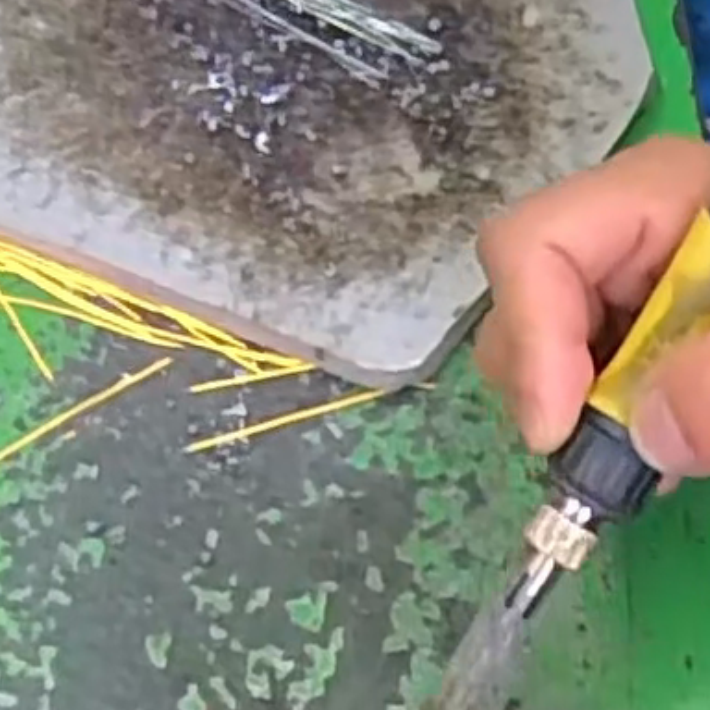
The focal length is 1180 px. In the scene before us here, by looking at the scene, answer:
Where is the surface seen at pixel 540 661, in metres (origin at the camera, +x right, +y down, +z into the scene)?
(0.039, 0.064, 0.253)

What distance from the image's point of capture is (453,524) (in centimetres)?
27.1

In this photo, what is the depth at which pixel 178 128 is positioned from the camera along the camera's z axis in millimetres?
322

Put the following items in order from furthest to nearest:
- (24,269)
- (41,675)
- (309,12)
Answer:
(309,12)
(24,269)
(41,675)

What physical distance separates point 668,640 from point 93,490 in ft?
0.431

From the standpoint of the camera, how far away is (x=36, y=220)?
307 millimetres

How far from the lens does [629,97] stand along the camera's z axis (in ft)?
1.065

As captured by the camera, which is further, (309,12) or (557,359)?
(309,12)

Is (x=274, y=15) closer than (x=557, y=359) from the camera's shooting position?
No

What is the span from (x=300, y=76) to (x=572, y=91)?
0.252 feet

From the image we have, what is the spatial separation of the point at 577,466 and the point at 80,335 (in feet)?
0.461

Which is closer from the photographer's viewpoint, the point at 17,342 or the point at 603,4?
the point at 17,342

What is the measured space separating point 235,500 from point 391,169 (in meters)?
0.098

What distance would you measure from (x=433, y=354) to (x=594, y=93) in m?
0.098

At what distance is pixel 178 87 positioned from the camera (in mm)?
330

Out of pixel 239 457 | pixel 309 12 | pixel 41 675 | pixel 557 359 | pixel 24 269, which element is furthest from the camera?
pixel 309 12

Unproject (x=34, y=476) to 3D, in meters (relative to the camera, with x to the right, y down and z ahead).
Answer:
(-0.074, 0.028, 0.277)

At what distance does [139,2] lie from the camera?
1.151 feet

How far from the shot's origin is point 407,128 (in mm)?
319

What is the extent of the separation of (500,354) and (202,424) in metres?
0.088

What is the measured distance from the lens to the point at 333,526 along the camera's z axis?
0.889 ft

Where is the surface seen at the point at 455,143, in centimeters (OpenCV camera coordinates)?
(2.7, -5.7, 31.6)

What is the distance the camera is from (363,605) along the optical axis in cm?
26.1
